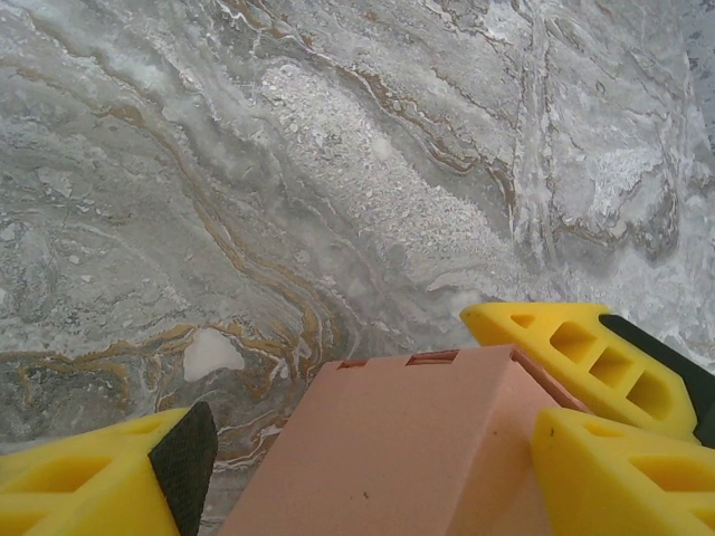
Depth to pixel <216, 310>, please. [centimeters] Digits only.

16.1

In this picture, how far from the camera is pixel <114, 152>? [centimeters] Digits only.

15.1

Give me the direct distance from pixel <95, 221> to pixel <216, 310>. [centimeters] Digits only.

5.0

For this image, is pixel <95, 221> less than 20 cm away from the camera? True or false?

true

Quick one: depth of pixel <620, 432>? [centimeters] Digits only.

7.6

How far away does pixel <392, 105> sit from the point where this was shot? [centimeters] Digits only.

22.8

